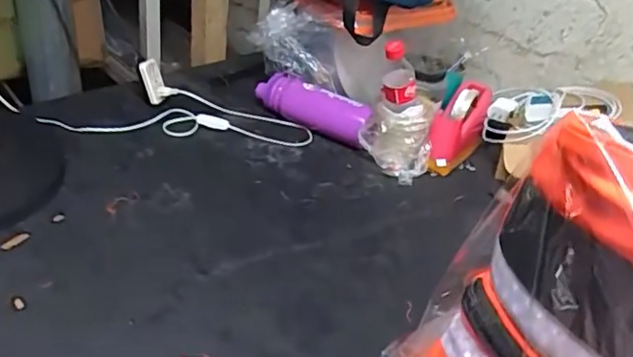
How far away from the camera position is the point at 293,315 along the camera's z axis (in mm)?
693

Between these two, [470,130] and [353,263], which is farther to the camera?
[470,130]

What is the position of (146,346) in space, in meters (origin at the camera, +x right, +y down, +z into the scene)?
(-0.196, 0.193, 0.652)

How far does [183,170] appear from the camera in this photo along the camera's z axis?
0.916 meters

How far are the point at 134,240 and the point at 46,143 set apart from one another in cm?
25.4

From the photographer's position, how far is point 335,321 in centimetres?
68.3

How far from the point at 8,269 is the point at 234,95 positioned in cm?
55.6

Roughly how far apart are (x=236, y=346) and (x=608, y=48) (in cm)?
95.4

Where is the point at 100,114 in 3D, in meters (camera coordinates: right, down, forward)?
(-0.385, -0.115, 1.010)

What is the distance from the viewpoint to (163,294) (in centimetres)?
69.0

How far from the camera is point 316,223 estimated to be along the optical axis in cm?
86.1

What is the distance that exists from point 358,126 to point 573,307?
0.816 metres

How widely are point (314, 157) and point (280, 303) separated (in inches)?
13.96

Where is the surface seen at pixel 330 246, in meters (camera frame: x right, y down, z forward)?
(0.020, 0.099, 0.820)

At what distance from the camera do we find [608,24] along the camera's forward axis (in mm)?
1108

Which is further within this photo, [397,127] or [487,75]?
[487,75]

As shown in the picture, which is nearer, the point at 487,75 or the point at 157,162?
the point at 157,162

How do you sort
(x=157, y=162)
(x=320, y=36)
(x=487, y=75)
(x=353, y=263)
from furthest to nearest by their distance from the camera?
1. (x=487, y=75)
2. (x=320, y=36)
3. (x=157, y=162)
4. (x=353, y=263)

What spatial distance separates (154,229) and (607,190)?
2.228 feet

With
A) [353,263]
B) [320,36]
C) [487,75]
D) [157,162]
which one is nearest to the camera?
[353,263]

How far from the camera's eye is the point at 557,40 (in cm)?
119.9

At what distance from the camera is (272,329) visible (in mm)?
674

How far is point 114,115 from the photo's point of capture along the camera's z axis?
39.77 inches
